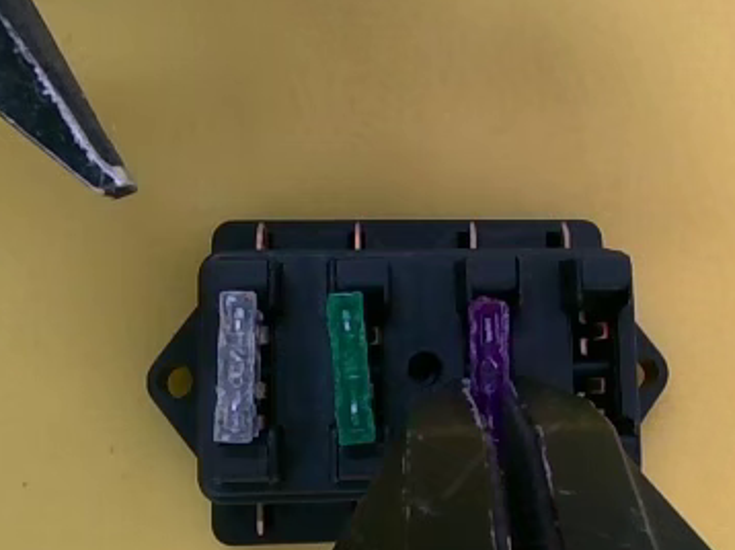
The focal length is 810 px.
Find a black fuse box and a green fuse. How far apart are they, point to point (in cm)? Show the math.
Black fuse box: at (282, 487), depth ≈ 11.8 cm
Green fuse: at (356, 423), depth ≈ 11.5 cm
Difference across the image ≈ 1.5 cm
Depth difference = 11.8 − 11.5 = 0.3 cm
Straight-line distance = √(difference across the image² + depth difference²) = √(1.5² + 0.3²) = 1.5 cm
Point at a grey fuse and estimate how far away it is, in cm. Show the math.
Position in the image: (237, 423)
Edge pixels: (237, 292), (237, 442)
Apparent size = 442 − 292 = 150 px
True size ≈ 2.1 cm
Depth = focal length × true size ÷ apparent size = 810 × 2.1 ÷ 150 = 11.3 cm
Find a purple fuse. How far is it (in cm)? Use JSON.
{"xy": [487, 317], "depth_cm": 11.5}
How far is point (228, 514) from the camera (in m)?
0.12
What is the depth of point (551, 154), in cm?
14.4
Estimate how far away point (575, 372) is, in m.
0.12
